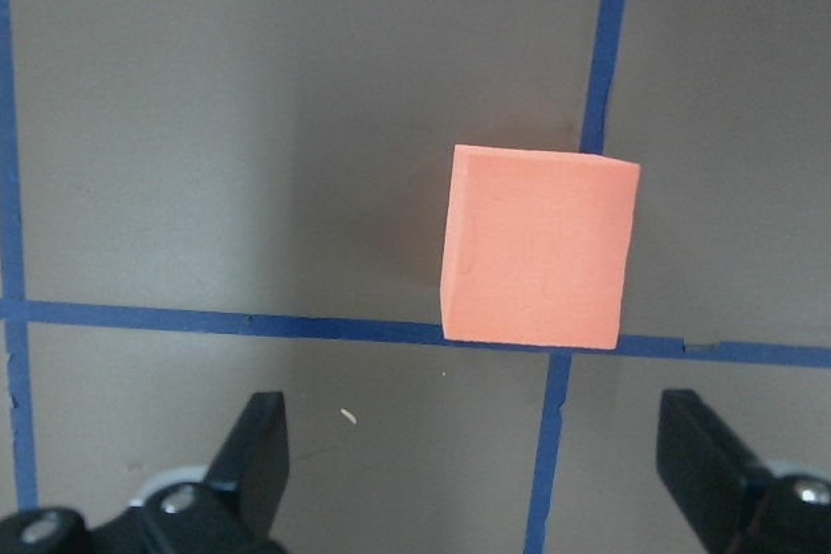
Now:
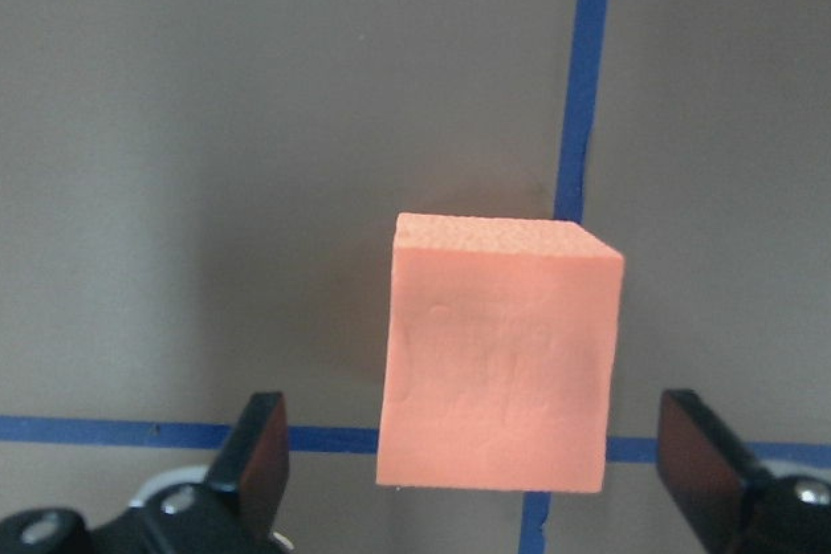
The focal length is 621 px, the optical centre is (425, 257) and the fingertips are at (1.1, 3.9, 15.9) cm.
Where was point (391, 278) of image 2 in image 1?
[451, 190]
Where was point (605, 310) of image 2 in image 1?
[624, 206]
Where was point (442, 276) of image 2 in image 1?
[501, 177]
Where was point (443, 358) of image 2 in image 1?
[499, 241]
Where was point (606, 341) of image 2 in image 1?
[624, 229]
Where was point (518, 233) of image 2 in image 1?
[555, 155]
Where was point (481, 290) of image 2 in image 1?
[530, 189]
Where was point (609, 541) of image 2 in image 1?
[615, 421]
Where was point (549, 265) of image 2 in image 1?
[583, 170]
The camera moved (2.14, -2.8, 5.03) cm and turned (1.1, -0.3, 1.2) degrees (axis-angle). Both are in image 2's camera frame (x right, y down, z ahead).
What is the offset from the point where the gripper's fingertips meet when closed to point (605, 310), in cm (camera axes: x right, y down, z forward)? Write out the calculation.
In image 1: (624, 206)
Lens distortion: small
With the camera's turn undone = (624, 206) rotated by (-1.1, 0.3, -1.2) degrees = (626, 214)
Disparity in y = 214 - 310 = -96 px
Pixels from centre = 214 - 257 = -43 px
Depth = (focal length * move down - pixels from centre * move ahead) / disparity = (621 * (-2.8) - (-43) * 5.03) / (-96) = (-1738.8 - (-216.29)) / (-96) = -1522.51 / (-96) = 15.9 cm
Right of the camera = (x - centre x) * depth / focal length = (605 - 425) * 15.9 / 621 = 4.6 cm
Down from the camera = (y - centre y) * depth / focal length = (310 - 257) * 15.9 / 621 = 1.4 cm
From the fingertips = (right, down, depth) - fingertips = (4.6, 1.4, 15.9) - (1.1, 3.9, 15.9) = (3.5, -2.5, 0.0) cm
Would closing now pinch that exact spot? no
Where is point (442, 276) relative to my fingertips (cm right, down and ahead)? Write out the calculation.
In image 1: (501, 177)
Lens distortion: small
With the camera's turn undone = (501, 177) rotated by (-1.1, 0.3, -1.2) degrees = (503, 187)
Disparity in y = 187 - 276 = -89 px
Pixels from centre = 187 - 257 = -70 px
Depth = (focal length * move down - pixels from centre * move ahead) / disparity = (621 * (-2.8) - (-70) * 5.03) / (-89) = (-1738.8 - (-352.1)) / (-89) = -1386.7 / (-89) = 15.6 cm
Right of the camera = (x - centre x) * depth / focal length = (442 - 425) * 15.6 / 621 = 0.4 cm
Down from the camera = (y - centre y) * depth / focal length = (276 - 257) * 15.6 / 621 = 0.5 cm
From the fingertips = (right, down, depth) - fingertips = (0.4, 0.5, 15.6) - (1.1, 3.9, 15.9) = (-0.7, -3.4, -0.3) cm
Would closing now pinch that exact spot? no
